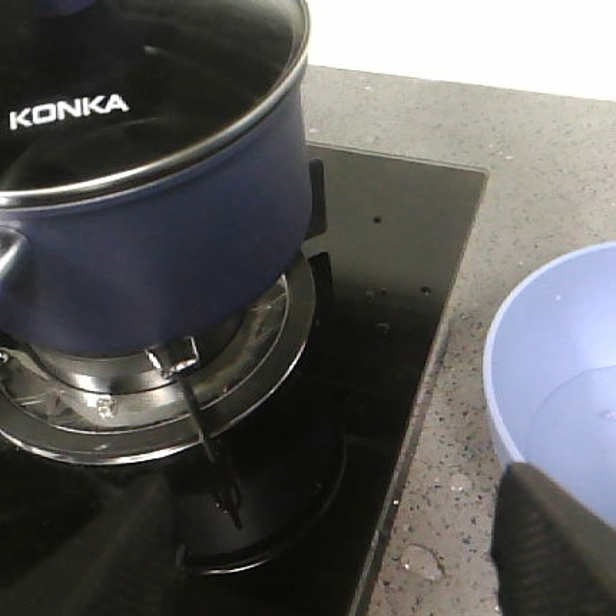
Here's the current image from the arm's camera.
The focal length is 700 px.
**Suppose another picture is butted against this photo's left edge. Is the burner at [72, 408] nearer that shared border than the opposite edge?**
Yes

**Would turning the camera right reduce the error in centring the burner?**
No

